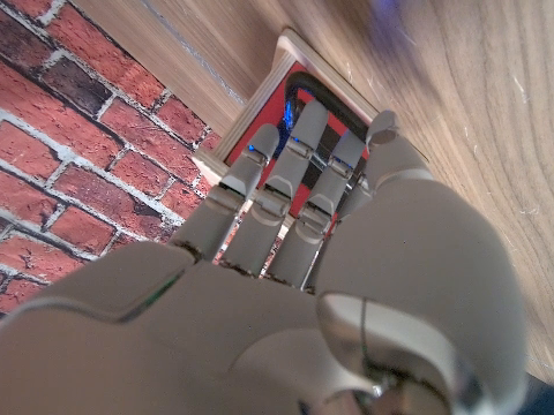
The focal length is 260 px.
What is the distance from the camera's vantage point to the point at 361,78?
0.572 ft

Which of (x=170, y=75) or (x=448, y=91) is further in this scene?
(x=170, y=75)

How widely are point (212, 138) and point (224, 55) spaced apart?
33.0 centimetres

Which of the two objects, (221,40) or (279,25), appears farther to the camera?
(221,40)

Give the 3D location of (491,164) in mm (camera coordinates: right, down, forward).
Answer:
(143, -27, 154)

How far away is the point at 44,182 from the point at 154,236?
0.630 feet

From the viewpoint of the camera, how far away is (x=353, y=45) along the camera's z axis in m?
0.16

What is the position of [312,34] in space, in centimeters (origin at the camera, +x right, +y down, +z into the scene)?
(2.5, -10.8, 17.4)

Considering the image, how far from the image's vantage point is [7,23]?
46.6cm

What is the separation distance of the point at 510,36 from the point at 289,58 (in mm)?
129

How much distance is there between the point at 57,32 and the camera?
48.6cm

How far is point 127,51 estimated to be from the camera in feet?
1.68

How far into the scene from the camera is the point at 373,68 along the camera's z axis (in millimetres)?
161

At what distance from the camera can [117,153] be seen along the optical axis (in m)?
0.55

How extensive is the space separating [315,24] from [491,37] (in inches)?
3.96

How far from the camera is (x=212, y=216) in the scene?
0.11 meters

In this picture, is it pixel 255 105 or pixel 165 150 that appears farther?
pixel 165 150
